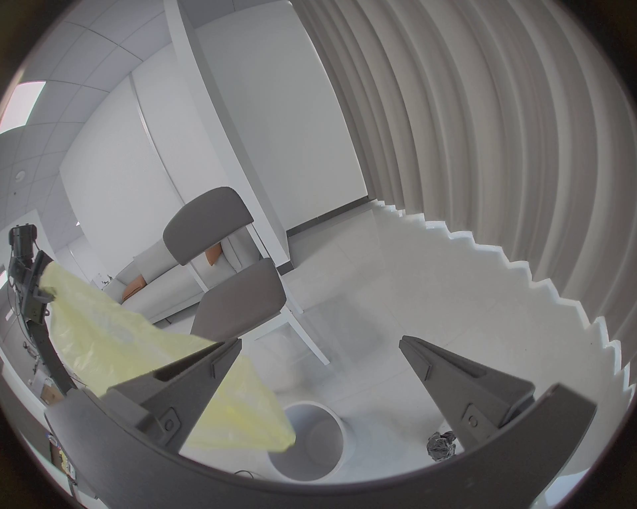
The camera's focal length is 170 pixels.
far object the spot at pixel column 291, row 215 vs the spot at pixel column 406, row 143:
The spot at pixel column 291, row 215
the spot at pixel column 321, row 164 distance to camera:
179cm
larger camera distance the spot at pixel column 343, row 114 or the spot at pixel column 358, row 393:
The spot at pixel column 343, row 114
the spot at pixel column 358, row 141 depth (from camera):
168cm
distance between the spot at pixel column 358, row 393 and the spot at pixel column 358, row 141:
215cm
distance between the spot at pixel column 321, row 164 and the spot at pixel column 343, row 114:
64cm
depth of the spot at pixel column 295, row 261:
156cm
